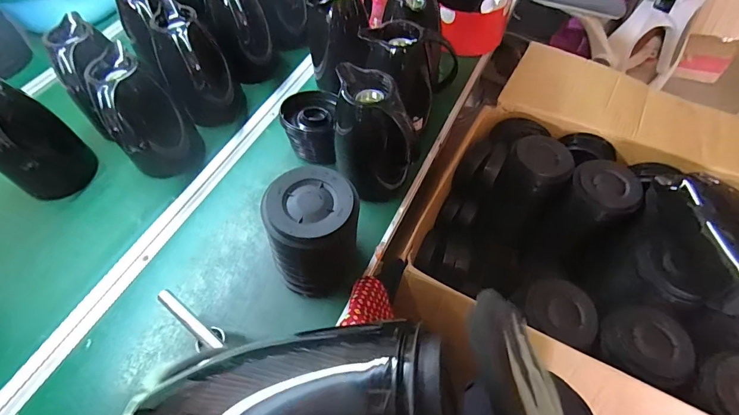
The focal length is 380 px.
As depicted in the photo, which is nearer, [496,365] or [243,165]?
[496,365]

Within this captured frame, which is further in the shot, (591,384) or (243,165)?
(243,165)

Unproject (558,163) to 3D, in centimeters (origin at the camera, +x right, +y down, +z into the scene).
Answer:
(37.6, -8.8, 76.3)

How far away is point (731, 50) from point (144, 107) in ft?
7.672

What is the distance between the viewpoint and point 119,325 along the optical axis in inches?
22.68

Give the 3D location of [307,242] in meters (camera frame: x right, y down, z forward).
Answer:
(-0.077, 0.044, 0.481)

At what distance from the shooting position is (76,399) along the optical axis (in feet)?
1.737

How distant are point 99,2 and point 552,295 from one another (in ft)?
4.169

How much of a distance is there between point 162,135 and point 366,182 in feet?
1.314

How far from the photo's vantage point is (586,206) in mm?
751

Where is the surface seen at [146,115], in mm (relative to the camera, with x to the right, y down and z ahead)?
(-416, -171, 714)

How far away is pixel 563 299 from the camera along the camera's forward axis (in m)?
0.659

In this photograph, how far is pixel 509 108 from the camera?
858mm

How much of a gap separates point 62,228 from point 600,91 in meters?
1.111

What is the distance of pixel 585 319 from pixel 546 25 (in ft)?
3.376

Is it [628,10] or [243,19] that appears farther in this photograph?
[628,10]

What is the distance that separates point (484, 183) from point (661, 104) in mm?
436

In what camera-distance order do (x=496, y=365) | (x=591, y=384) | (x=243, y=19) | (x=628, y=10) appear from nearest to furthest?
1. (x=496, y=365)
2. (x=591, y=384)
3. (x=243, y=19)
4. (x=628, y=10)

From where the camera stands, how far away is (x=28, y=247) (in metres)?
0.679

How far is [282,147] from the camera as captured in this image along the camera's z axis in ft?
2.498

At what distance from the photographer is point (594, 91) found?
84.0cm

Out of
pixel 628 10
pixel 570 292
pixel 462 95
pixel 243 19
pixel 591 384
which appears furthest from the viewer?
pixel 628 10

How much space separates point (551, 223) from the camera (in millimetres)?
796
